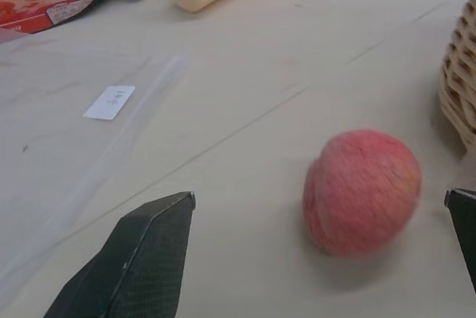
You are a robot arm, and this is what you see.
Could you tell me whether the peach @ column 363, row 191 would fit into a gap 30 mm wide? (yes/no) no
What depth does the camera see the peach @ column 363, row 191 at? Roughly 6.8 in.
